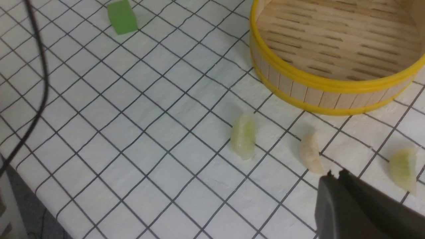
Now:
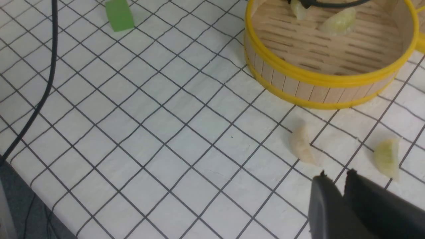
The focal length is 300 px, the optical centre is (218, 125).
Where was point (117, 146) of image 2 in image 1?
[120, 153]
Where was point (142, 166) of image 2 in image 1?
[145, 174]
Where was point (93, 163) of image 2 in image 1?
[96, 170]
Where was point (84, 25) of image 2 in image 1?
[88, 28]
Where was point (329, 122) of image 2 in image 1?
[341, 130]
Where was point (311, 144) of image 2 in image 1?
[321, 153]
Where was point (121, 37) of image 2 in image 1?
[124, 40]
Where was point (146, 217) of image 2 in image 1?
[149, 227]
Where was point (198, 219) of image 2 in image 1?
[202, 231]
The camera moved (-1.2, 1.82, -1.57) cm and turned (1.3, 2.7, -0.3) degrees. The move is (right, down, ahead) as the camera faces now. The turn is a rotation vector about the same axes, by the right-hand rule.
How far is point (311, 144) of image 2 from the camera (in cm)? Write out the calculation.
In image 1: (321, 153)
Lens distortion: small
Without the rotation = (321, 153) rotated by (-1.3, -2.7, 0.3) degrees = (305, 160)
Parallax in y = 160 − 144 = 16 px
Pixels from centre = 160 − 125 = 35 px
Depth = (focal length × move down − pixels from centre × move ahead) ÷ parallax = (300 × 1.82 − 35 × (-1.57)) ÷ 16 = (546 − (-54.95)) ÷ 16 = 600.95 ÷ 16 = 37.6 cm
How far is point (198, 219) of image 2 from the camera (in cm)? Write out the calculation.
In image 1: (202, 231)
Lens distortion: small
Without the rotation = (202, 231) rotated by (-1.3, -2.7, 0.3) degrees = (187, 239)
Parallax in y = 239 − 219 = 20 px
Pixels from centre = 239 − 125 = 114 px
Depth = (focal length × move down − pixels from centre × move ahead) ÷ parallax = (300 × 1.82 − 114 × (-1.57)) ÷ 20 = (546 − (-178.98)) ÷ 20 = 724.98 ÷ 20 = 36.2 cm
